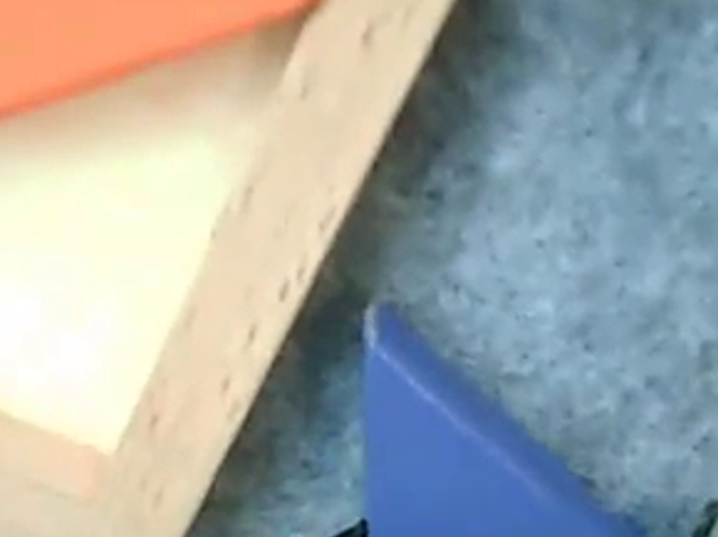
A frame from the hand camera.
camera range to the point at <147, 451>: 4.2 in.
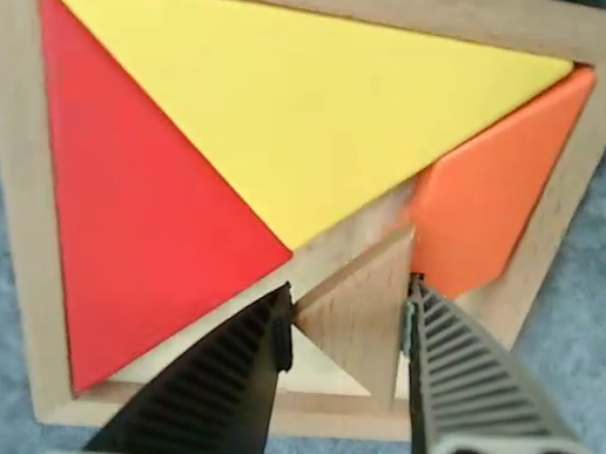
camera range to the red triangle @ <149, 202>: 4.3 in.
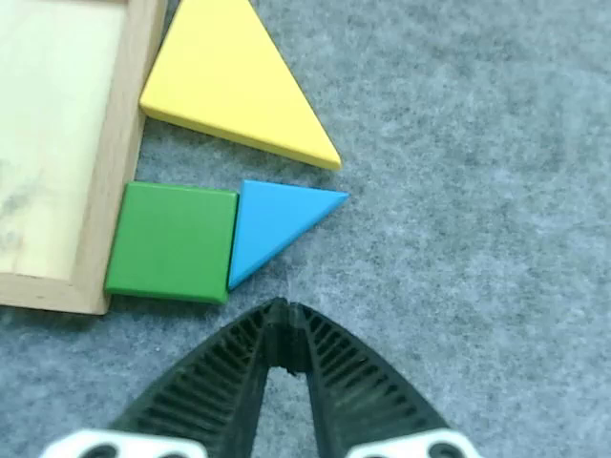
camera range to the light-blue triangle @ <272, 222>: 5.4 in.
